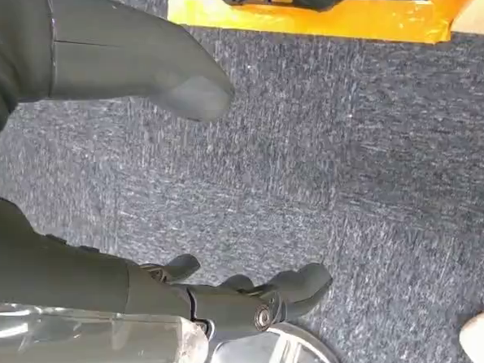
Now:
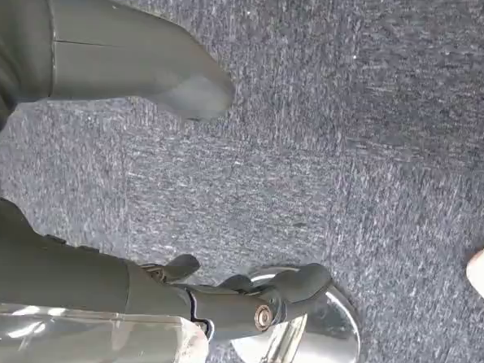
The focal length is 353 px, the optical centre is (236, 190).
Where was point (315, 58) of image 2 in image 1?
[311, 114]
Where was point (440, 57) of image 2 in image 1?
[433, 122]
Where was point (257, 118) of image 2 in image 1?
[252, 168]
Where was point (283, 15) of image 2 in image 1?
[282, 72]
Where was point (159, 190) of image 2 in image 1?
[151, 231]
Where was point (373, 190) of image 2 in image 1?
[366, 246]
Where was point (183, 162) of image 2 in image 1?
[176, 205]
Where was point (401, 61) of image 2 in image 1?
[395, 123]
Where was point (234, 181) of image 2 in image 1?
[226, 228]
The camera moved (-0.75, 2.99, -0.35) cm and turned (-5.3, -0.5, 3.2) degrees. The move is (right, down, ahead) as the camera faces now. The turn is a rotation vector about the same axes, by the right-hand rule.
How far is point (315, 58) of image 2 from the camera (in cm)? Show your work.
Match in image 1: (311, 114)
Lens distortion: small
Without the rotation = (311, 114) rotated by (5.3, 0.5, -3.2) degrees = (311, 75)
Disparity in y = 75 − 58 = 17 px
Pixels from centre = 75 − 190 = -115 px
Depth = (focal length × move down − pixels from centre × move ahead) / disparity = (353 × 2.99 − (-115) × (-0.35)) / 17 = (1055.47 − 40.25) / 17 = 1015.22 / 17 = 59.7 cm
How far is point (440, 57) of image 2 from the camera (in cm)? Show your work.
Match in image 1: (433, 122)
Lens distortion: small
Without the rotation = (433, 122) rotated by (5.3, 0.5, -3.2) degrees = (437, 76)
Disparity in y = 76 − 57 = 19 px
Pixels from centre = 76 − 190 = -114 px
Depth = (focal length × move down − pixels from centre × move ahead) / disparity = (353 × 2.99 − (-114) × (-0.35)) / 19 = (1055.47 − 39.9) / 19 = 1015.57 / 19 = 53.5 cm
